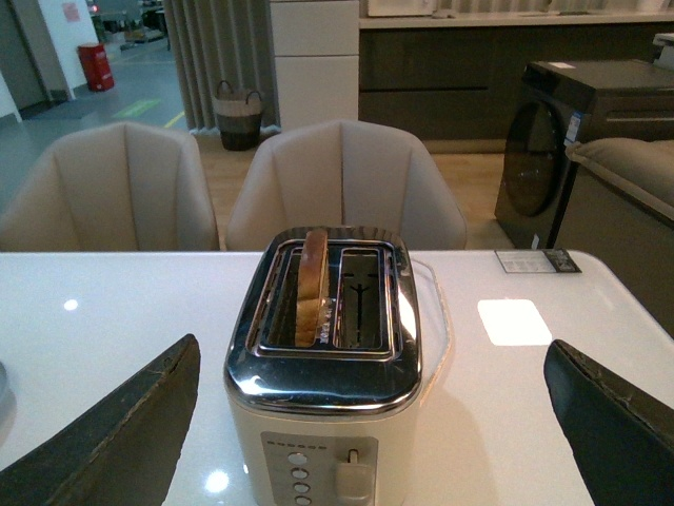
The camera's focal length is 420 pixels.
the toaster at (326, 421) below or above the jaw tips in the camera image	below
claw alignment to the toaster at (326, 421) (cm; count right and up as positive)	-2, -17
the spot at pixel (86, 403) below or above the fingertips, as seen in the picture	below
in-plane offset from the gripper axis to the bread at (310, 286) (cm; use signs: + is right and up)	-3, -13
